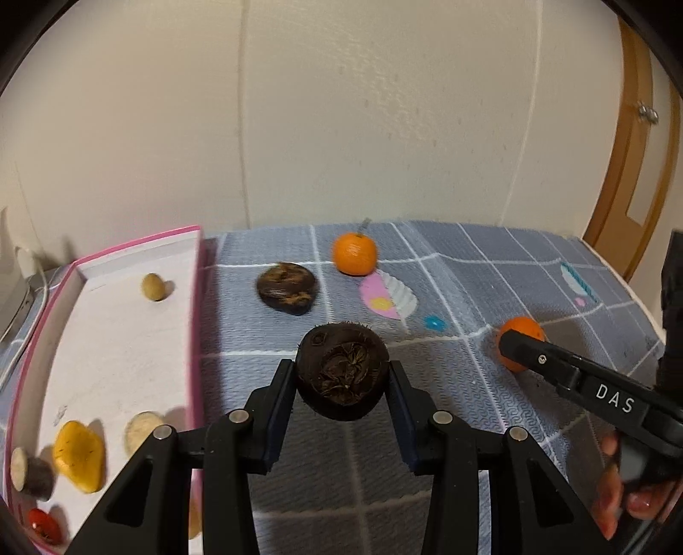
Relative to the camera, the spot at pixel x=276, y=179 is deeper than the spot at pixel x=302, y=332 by 8.5 cm.
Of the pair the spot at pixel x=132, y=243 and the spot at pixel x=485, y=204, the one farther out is the spot at pixel x=485, y=204.
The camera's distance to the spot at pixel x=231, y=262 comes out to 24.2 cm.
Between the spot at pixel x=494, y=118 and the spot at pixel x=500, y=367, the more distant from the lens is the spot at pixel x=494, y=118.
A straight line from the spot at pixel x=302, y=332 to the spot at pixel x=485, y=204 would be 34.0 cm long.
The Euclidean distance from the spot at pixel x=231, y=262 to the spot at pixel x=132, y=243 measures 12.6 cm.
